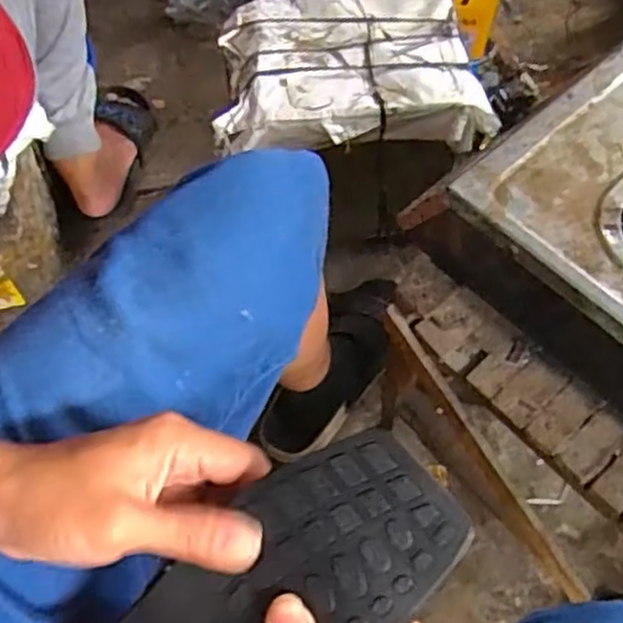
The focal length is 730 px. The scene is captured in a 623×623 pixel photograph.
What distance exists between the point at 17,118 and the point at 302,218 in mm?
393

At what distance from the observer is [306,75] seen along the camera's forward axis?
859mm

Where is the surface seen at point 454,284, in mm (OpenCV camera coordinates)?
(116, -22, 588)

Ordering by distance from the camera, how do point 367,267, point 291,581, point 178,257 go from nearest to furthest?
point 291,581
point 178,257
point 367,267

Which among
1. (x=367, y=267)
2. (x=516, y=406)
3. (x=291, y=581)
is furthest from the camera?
(x=367, y=267)

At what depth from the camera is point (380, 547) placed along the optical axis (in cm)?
32.1

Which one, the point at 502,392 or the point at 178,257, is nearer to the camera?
the point at 178,257

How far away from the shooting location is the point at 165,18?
1.27 metres

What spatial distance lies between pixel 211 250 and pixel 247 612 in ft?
0.66

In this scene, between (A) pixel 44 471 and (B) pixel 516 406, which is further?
(B) pixel 516 406

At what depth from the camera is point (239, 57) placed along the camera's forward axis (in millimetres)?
914

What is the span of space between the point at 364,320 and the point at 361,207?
16.6 cm

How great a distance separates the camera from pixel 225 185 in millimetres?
455

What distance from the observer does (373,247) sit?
1.04 m

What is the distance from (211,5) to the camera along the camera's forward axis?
1285 millimetres

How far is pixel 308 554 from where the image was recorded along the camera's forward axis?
13.10 inches

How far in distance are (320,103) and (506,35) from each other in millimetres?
588

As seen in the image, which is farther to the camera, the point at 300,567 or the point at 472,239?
the point at 472,239

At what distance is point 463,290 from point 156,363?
0.28 m

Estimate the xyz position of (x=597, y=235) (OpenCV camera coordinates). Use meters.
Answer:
(0.195, -0.051, 0.484)

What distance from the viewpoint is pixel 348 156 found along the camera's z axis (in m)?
0.88

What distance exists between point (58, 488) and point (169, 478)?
0.05 metres

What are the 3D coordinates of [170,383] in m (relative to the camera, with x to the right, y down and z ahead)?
(-0.080, 0.041, 0.432)
